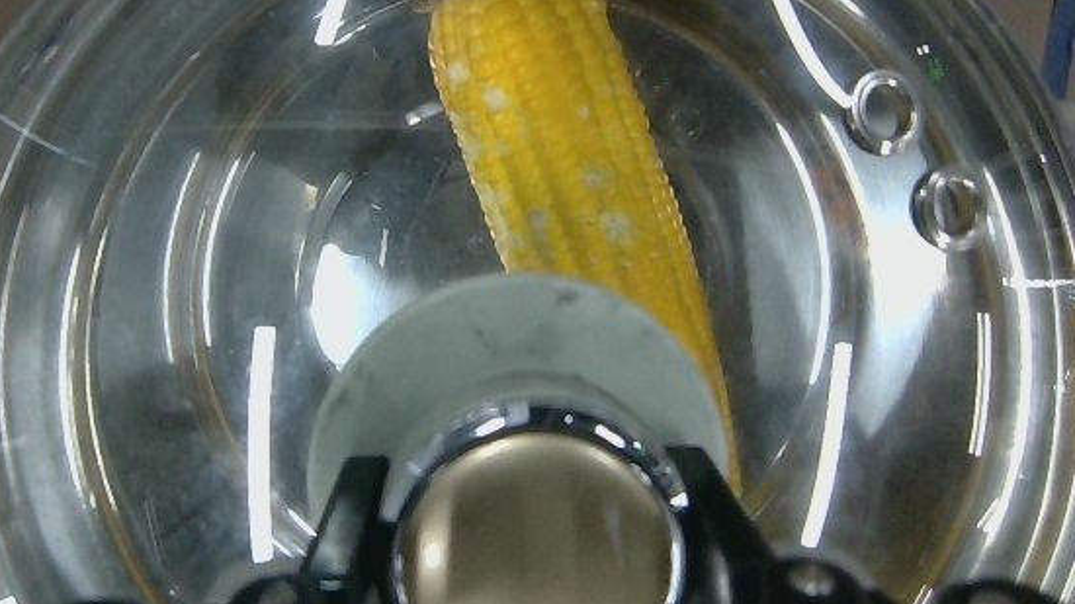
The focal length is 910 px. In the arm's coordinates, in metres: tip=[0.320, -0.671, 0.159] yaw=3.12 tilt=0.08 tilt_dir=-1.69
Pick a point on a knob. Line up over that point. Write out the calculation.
Knob: pixel (540, 561)
Where the gripper would land: (520, 497)
Error right in the picture ≈ 0.000 m
Error up in the picture ≈ 0.007 m (as if seen from straight overhead; perspective puts the point's pixel below the landing spot)
Picture right, in the arm's axes = (cos(yaw), sin(yaw)) = (cos(3.12), sin(3.12)) = (-1.000, 0.022)
Picture up, in the arm's axes = (-sin(yaw), cos(yaw)) = (-0.022, -1.000)
Move = error right × picture right + error up × picture up = 0.000 × (-1.000, 0.022) + 0.007 × (-0.022, -1.000) = (0.000, -0.007) m
Target = tip + move = (0.320, -0.671) + (0.000, -0.007) = (0.320, -0.678) m
Length of the move = √(0.000² + (-0.007)²) = 0.007 m
Lined up before the move (within 0.02 m)? 0.007 < 0.02, so yes
